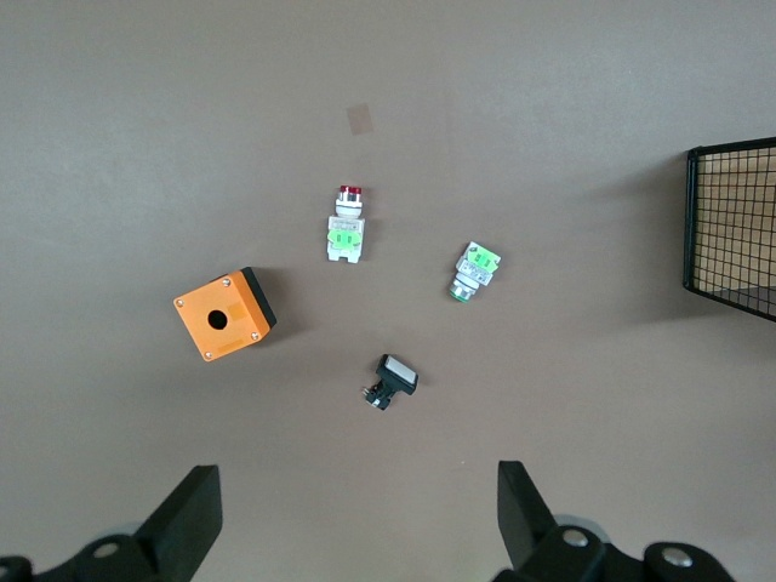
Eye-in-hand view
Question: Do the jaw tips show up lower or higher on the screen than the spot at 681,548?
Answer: higher

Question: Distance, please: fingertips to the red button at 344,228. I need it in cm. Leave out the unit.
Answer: 37.4

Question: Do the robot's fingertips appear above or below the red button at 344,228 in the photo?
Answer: below

